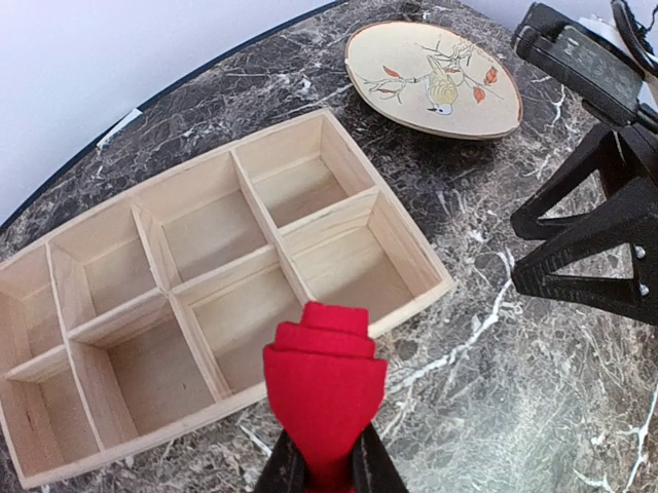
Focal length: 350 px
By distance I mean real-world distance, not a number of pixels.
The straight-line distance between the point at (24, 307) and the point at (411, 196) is 34.9 cm.
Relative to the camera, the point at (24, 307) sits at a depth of 22.6 cm.
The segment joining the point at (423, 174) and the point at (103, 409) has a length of 30.5 cm.
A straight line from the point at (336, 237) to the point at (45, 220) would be 27.1 cm long.
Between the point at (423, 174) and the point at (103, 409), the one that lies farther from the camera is the point at (423, 174).
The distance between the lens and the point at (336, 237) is 26.2 cm.
